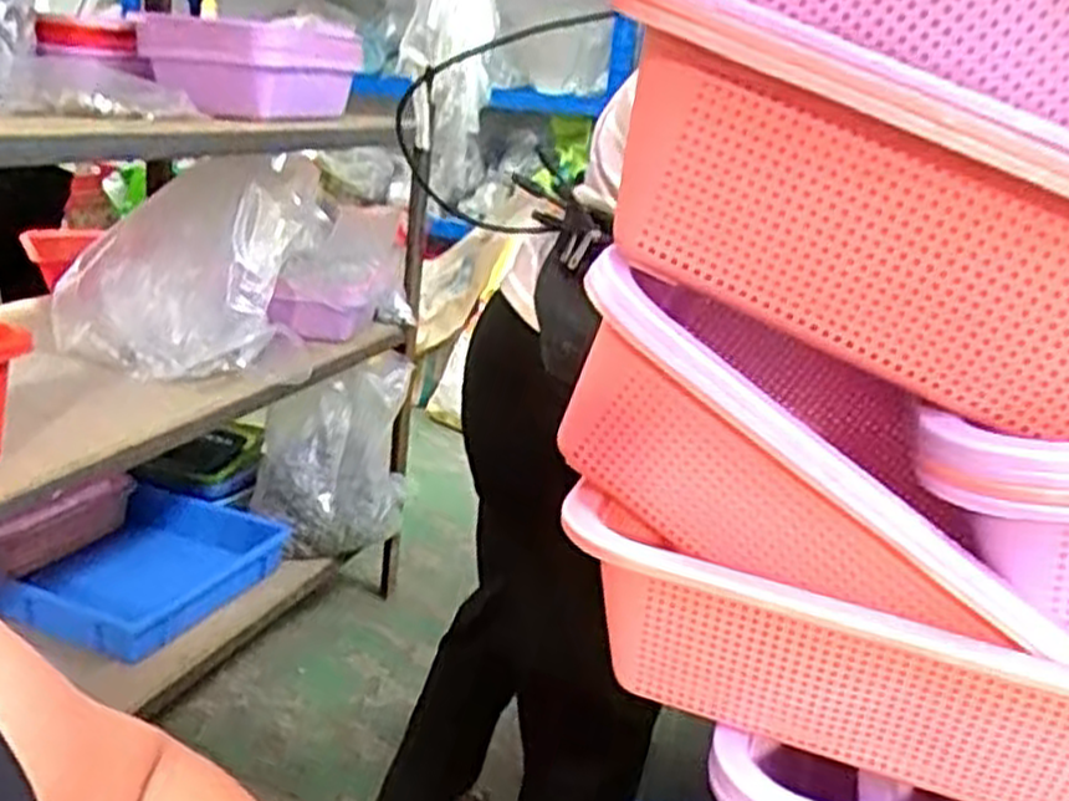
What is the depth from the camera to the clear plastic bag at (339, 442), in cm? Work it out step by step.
Opposite edges: (341, 372), (341, 556)
True size across the line of sight ≈ 32.5 cm
Size in the image = 556 − 372 = 184 px
Focal length ≈ 950 px
Distance = focal length × true size / size in the image = 950 × 32.5 / 184 = 167.8 cm
